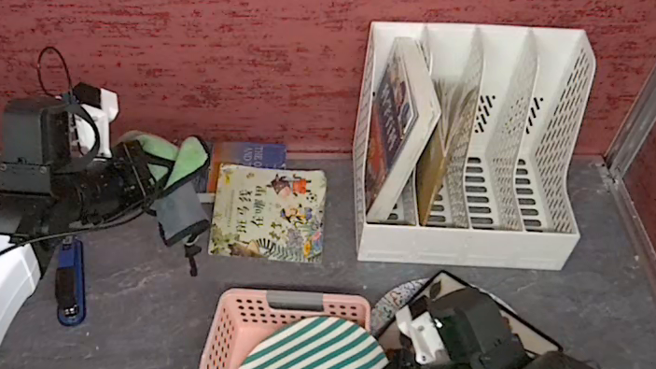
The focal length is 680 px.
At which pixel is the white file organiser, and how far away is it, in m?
(470, 145), 1.047 m
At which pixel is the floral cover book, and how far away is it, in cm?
(259, 212), 113.0 cm
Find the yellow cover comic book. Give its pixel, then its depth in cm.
(446, 149), 92.1 cm
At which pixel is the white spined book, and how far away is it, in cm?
(408, 114), 95.1 cm
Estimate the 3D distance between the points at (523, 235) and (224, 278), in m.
0.462
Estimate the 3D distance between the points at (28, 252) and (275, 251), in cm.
57.9
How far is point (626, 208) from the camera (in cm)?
123.2
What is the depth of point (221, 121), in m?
1.207
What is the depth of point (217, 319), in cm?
93.1
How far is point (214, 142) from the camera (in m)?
1.241
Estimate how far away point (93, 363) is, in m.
0.974
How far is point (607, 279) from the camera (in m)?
1.078
